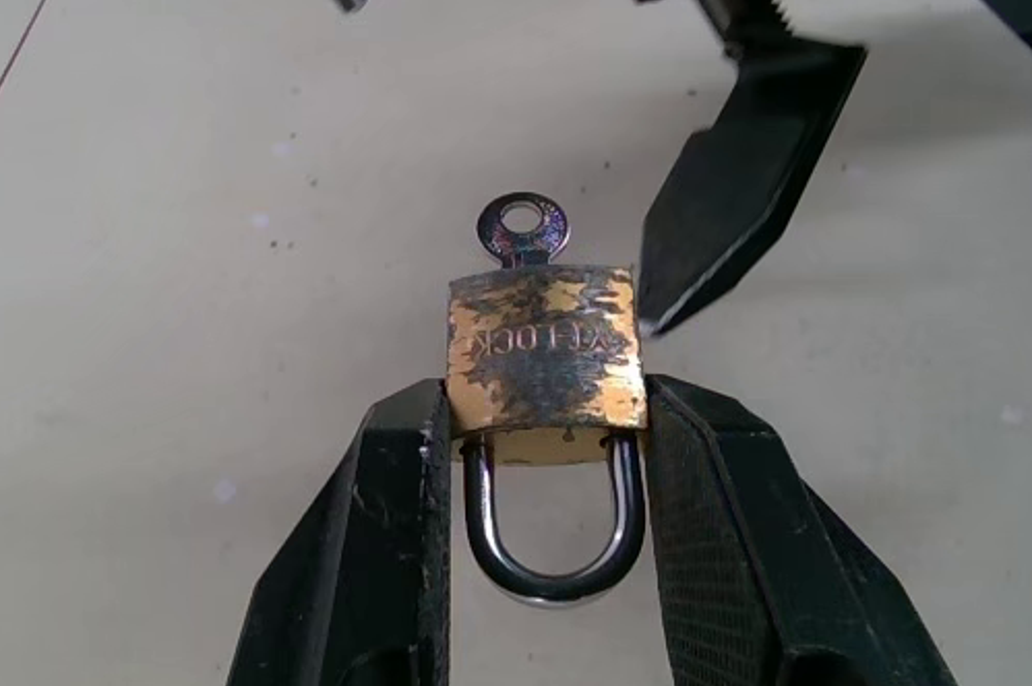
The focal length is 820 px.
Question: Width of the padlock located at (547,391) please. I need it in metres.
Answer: 0.023 metres

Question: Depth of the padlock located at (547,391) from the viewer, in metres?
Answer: 0.093 metres

